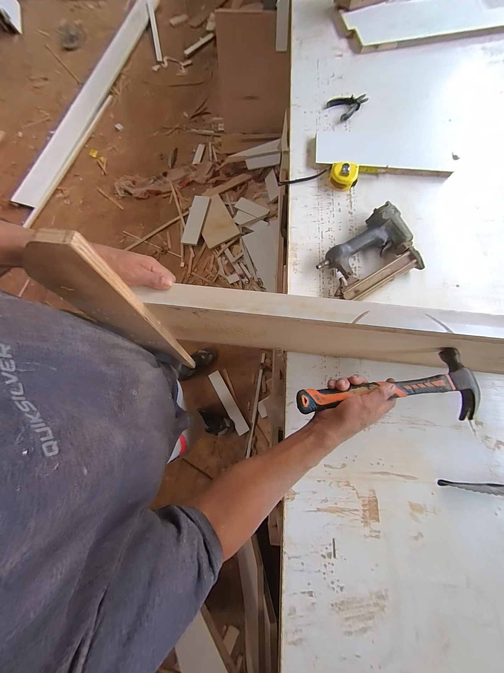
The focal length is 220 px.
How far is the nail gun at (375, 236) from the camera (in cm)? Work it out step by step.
Edges: (318, 269), (404, 221)
Real size parallel to the image plane: about 22.4 cm
Size in the image = sqrt((404 - 318)^2 + (269 - 221)^2) = 98 px
Distance from the camera = focal length * real size / size in the image = 220 * 22.4 / 98 = 50.3 cm
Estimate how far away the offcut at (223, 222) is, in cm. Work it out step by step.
Edges: (210, 197), (233, 238)
Real size parallel to the image plane: about 30.7 cm
Size in the image = sqrt((233 - 210)^2 + (238 - 197)^2) = 47 px
Distance from the camera = focal length * real size / size in the image = 220 * 30.7 / 47 = 143.7 cm
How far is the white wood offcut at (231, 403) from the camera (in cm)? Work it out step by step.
Edges: (212, 372), (245, 434)
Real size parallel to the image plane: about 37.5 cm
Size in the image = sqrt((245 - 212)^2 + (434 - 372)^2) = 70 px
Distance from the camera = focal length * real size / size in the image = 220 * 37.5 / 70 = 117.9 cm
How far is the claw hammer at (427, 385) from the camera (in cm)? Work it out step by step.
Edges: (297, 392), (480, 400)
Real size parallel to the image plane: about 28.5 cm
Size in the image = sqrt((480 - 297)^2 + (400 - 392)^2) = 183 px
Distance from the camera = focal length * real size / size in the image = 220 * 28.5 / 183 = 34.3 cm
